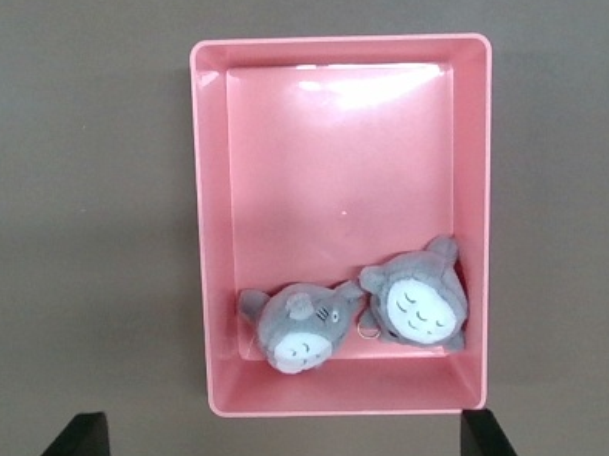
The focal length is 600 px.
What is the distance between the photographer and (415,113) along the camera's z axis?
1.871 ft

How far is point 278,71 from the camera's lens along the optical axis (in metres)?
0.570

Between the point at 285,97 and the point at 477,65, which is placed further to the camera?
the point at 285,97

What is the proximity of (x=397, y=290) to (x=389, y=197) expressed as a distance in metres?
0.098

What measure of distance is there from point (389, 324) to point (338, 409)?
0.088 metres

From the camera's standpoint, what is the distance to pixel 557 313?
599mm

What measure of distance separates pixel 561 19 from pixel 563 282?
0.846 ft

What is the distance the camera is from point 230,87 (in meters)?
0.575

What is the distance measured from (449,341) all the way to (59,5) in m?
0.490

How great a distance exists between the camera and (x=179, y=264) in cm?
61.0

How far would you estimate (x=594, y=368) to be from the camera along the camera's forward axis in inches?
23.93

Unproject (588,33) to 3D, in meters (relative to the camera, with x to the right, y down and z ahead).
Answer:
(0.270, -0.185, 0.549)

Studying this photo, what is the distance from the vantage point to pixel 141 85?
0.580 meters

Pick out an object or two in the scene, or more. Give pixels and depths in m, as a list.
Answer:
- plush toys (407, 301): 0.534 m

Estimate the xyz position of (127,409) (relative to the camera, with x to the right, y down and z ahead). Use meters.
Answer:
(-0.186, 0.190, 0.640)

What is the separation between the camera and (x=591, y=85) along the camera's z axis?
557 millimetres

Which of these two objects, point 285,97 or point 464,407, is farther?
point 285,97
